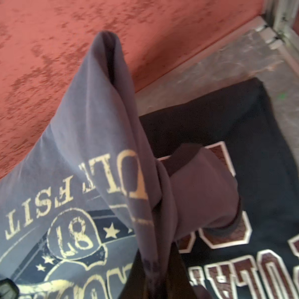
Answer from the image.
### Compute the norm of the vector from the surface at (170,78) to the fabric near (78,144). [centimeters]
25.7 cm

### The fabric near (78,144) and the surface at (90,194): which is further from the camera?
the surface at (90,194)

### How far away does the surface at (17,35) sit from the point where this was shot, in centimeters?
20.9 cm

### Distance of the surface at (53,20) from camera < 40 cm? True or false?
true

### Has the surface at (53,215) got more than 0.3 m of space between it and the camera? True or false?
false

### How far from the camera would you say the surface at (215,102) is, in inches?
8.6 in

